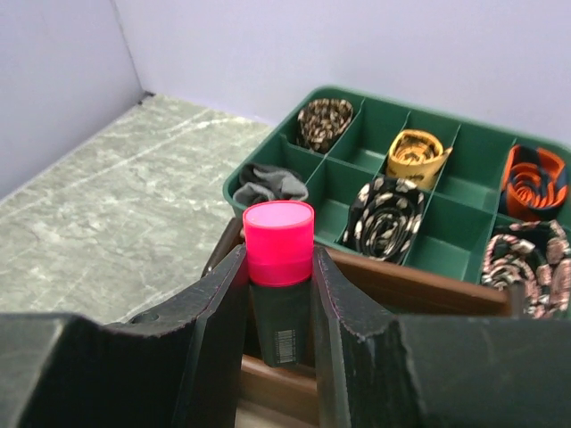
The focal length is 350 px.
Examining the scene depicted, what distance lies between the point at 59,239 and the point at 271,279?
38.9cm

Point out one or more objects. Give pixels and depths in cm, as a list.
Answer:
- pink-capped marker (278, 234): 12.1 cm
- brown organiser (419, 287): 21.7 cm
- barcode label (284, 346): 15.2 cm

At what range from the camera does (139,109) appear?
1.942 feet

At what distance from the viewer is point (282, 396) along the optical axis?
0.734 feet

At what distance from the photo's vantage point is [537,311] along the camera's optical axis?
27.6 cm

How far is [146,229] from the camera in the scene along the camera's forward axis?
16.44 inches

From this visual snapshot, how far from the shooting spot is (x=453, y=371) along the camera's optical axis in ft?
0.100

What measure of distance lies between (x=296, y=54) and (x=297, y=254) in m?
0.400

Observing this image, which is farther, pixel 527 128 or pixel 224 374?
pixel 527 128

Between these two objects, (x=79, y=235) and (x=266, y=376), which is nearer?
(x=266, y=376)

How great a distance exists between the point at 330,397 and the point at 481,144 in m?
0.420

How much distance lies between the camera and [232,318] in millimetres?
97

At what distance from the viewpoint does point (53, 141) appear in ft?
1.781

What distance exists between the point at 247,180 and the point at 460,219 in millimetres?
221

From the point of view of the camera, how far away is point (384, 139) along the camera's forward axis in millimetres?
467

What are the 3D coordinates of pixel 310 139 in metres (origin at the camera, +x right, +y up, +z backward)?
(0.022, 0.085, -0.409)

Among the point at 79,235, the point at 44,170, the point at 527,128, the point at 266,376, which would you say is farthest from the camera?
the point at 44,170

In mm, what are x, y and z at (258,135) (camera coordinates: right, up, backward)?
(-51, 116, -532)
